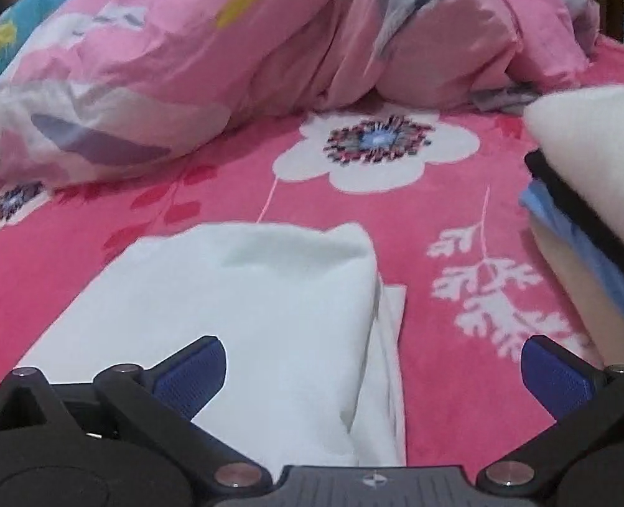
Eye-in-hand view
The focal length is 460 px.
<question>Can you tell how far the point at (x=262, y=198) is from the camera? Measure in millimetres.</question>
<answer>460 millimetres</answer>
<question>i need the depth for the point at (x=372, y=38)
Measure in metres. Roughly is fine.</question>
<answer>0.52 metres</answer>
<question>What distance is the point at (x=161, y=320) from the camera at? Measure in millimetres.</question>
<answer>275 millimetres</answer>
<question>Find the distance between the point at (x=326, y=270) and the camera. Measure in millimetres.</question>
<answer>270 millimetres</answer>
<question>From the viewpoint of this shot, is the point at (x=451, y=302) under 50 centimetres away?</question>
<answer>yes</answer>
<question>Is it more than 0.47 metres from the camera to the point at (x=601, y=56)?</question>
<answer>yes</answer>
